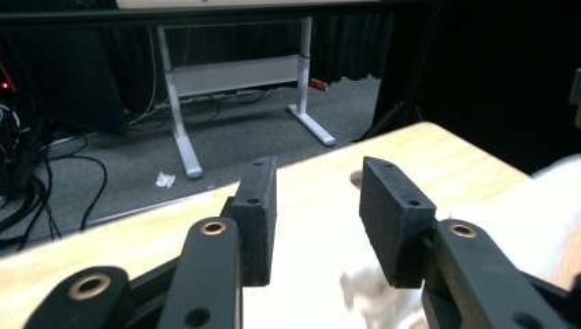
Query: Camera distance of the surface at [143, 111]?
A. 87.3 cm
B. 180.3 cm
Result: B
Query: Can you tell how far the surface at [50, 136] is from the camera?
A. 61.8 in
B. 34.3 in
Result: A
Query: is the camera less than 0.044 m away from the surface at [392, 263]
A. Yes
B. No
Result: B
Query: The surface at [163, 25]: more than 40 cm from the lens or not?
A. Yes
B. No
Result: A
